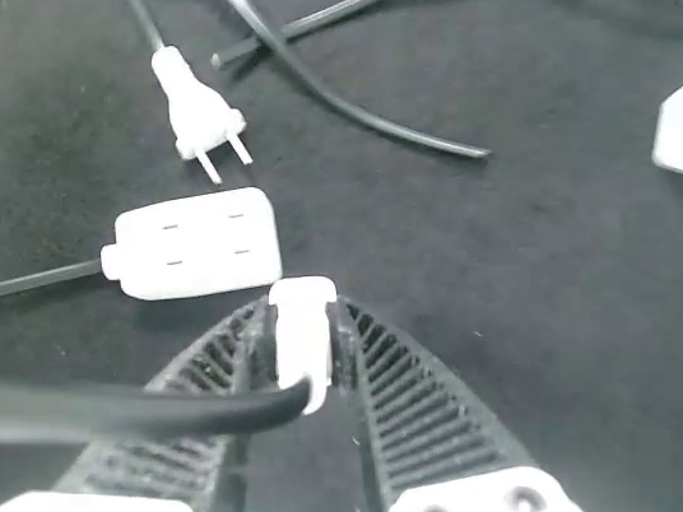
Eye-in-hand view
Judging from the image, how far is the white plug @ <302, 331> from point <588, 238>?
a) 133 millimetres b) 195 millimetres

a)

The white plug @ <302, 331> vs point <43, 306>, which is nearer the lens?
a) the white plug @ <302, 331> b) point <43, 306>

a)

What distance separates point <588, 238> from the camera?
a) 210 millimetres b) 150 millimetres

a)

